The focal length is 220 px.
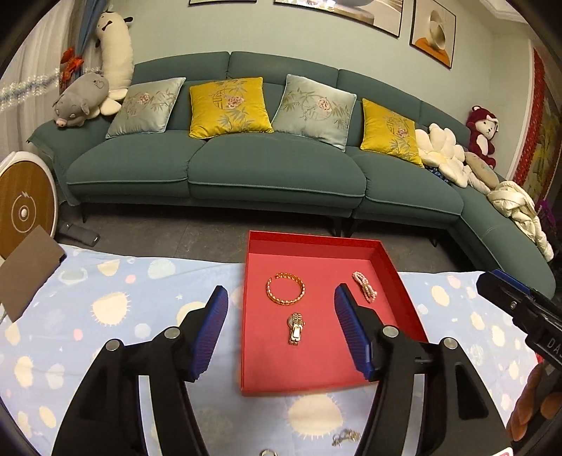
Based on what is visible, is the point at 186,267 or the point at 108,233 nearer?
the point at 186,267

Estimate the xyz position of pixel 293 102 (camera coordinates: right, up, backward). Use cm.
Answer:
(5.9, 70.4, -99.7)

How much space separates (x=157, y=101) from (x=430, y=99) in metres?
1.936

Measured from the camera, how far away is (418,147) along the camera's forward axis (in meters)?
1.105

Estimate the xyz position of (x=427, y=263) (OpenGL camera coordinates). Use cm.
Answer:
(81.1, -15.3, -101.2)

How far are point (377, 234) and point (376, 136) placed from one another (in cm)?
54.9

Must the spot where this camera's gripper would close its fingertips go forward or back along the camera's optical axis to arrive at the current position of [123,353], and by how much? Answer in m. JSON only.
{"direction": "back", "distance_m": 0.072}

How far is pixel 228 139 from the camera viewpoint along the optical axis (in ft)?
2.878

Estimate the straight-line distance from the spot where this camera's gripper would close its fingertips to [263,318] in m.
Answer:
0.166

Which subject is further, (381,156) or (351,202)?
(381,156)

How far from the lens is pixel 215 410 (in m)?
0.170

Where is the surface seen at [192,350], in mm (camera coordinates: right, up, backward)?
(-34, -43, -68)

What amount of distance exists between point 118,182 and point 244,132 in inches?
24.71

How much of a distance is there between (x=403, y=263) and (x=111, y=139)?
1661 millimetres

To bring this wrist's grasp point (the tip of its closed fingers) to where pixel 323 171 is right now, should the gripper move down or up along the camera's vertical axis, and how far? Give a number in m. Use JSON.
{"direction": "up", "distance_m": 0.279}

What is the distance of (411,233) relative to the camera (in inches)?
47.47

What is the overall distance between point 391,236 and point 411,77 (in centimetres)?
126.8

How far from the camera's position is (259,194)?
30.50 inches

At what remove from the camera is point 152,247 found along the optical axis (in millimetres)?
837

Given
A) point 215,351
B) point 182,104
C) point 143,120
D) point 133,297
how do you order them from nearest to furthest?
1. point 215,351
2. point 133,297
3. point 143,120
4. point 182,104

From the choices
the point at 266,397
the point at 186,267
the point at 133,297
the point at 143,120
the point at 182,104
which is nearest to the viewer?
the point at 266,397

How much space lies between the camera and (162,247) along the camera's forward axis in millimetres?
848

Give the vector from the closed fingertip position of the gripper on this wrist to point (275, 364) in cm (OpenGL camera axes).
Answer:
(-0.7, -11.9, -9.7)

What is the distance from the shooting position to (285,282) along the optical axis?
32.9 cm

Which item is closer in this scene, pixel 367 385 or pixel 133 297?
pixel 367 385

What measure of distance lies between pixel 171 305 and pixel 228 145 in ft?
2.423

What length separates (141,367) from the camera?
0.193 feet
